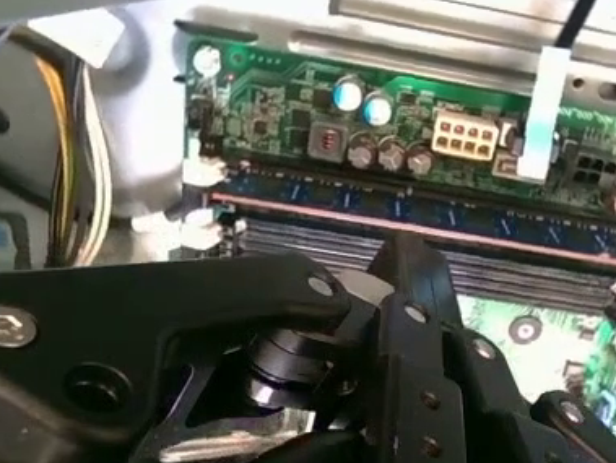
> i need the depth for the spot at pixel column 25, row 130
Report lengths in inches. A rough figure will do.
The spot at pixel column 25, row 130 sits about 9 in away.
> The spot at pixel column 441, row 317 and the spot at pixel column 20, row 372: distance, in inches? A rough figure will do.
That's roughly 3 in.
> checking depth order, the spot at pixel column 20, row 372 or the spot at pixel column 137, row 0 nearer the camera?
The spot at pixel column 20, row 372, by the look of it.
> How far is the spot at pixel column 384, row 43 from where the picture was taken, in inches? A rough figure will do.
8 in from the camera.
> how far away is the spot at pixel column 153, row 216 from the camera in this shot
Report lengths in inches. A rough figure will do.
Approximately 9 in.
> Checking: how far is the spot at pixel column 384, row 43 from the spot at pixel column 25, row 130, in inches? A rough figure will do.
Straight line: 5 in.
